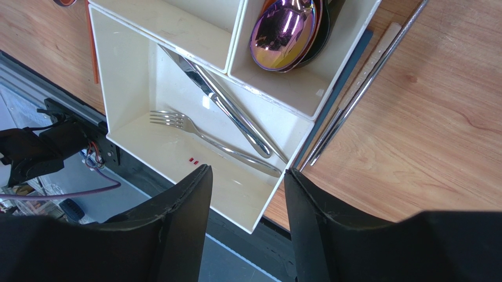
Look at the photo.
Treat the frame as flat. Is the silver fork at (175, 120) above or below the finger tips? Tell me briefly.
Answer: In the frame, the silver fork at (175, 120) is above the finger tips.
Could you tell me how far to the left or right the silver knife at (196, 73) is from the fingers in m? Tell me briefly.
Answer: Roughly 0.059 m to the left for the silver knife at (196, 73).
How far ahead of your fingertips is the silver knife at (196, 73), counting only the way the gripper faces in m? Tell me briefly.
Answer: I'd say 0.164 m.
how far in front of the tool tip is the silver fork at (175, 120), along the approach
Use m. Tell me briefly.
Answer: Around 0.166 m forward.
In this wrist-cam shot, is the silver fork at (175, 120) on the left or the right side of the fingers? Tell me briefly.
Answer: Left!
